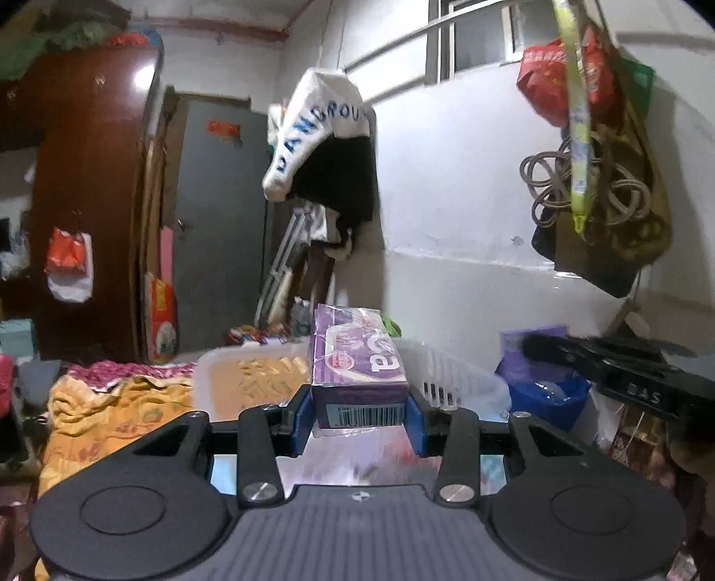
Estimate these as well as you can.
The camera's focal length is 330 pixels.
the orange patterned blanket at 112,416 camera distance = 719 mm.
the white plastic basket at 452,380 vs the blue bag at 545,393 nearer camera = The white plastic basket.
camera range to the point at 251,157 = 2369 mm.
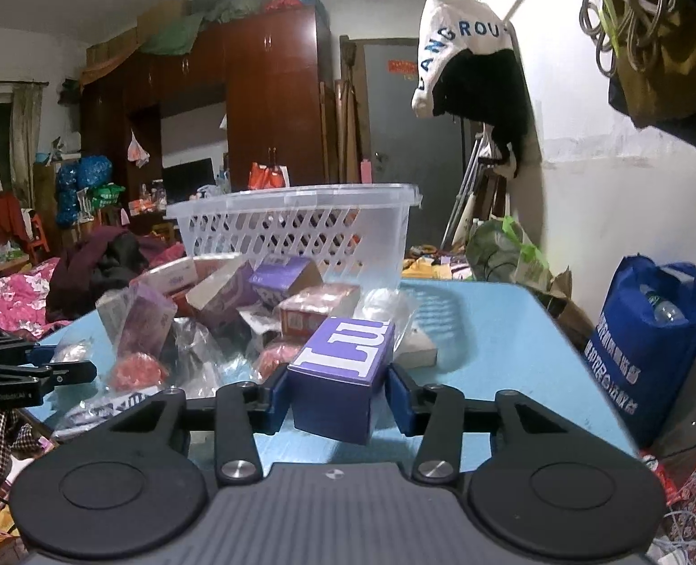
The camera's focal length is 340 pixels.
the point at 576,93 camera distance = 692 mm.
the point at 172,151 vs the red box at 314,308 nearer camera = The red box at 314,308.
camera range to the point at 336,343 = 134 mm.
